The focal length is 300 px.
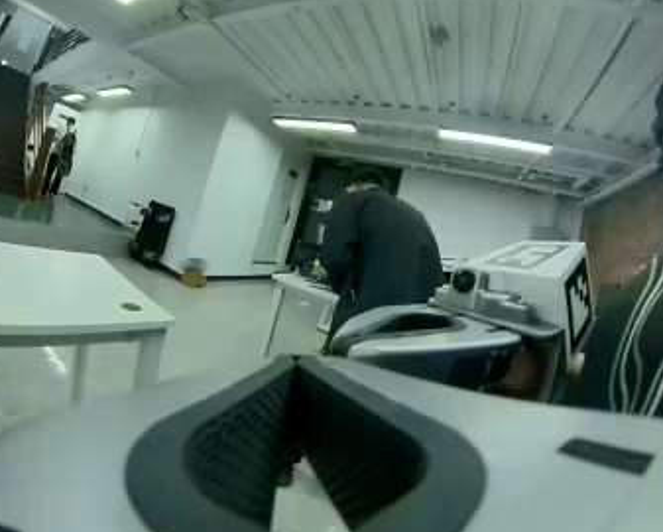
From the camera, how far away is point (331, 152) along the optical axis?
165.91 inches

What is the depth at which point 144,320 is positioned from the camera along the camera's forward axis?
0.659 m

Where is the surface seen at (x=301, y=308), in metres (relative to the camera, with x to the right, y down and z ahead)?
(-0.363, 0.534, 3.734)

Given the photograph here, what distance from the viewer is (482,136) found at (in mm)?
2578

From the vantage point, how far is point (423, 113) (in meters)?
2.849

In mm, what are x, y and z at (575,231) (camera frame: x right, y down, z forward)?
(3379, -341, 3547)

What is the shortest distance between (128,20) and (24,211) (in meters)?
2.535

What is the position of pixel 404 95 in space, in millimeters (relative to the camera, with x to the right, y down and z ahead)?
(774, -1690, 2661)

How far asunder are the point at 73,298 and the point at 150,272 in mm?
2936

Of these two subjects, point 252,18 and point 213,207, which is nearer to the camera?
point 252,18

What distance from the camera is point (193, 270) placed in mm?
3215

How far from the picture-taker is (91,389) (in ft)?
4.116

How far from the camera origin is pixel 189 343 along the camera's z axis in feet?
6.929

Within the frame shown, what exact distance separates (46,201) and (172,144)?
2223 mm

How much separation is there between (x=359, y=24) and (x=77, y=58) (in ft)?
13.742

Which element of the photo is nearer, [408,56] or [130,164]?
[408,56]

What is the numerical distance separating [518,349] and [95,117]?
624.0 centimetres

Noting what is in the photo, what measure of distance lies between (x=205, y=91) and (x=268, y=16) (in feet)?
5.633

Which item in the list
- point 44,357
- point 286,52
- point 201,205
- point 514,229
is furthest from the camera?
point 514,229

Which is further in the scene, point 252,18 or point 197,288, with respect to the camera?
point 197,288

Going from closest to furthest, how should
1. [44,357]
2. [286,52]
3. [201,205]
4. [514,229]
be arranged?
[44,357]
[286,52]
[201,205]
[514,229]

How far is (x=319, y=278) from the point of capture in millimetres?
1940

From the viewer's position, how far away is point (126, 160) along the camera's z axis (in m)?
3.550
